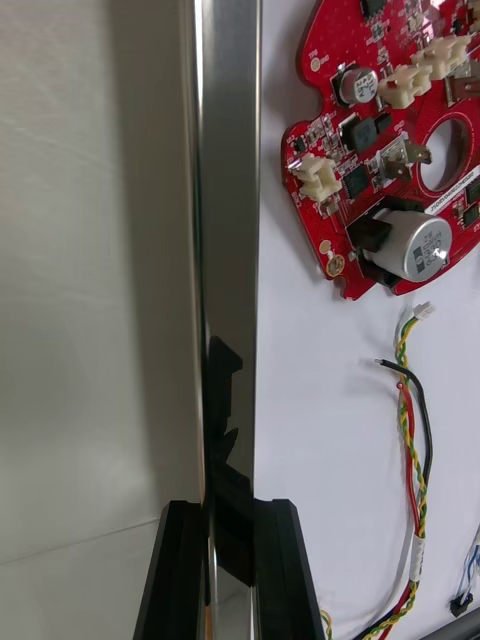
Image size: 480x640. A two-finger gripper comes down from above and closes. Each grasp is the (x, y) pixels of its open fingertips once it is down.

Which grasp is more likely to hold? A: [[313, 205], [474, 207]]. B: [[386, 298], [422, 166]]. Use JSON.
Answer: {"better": "B", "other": "slips"}

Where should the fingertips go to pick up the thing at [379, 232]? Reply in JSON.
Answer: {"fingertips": [[379, 303], [422, 160]]}

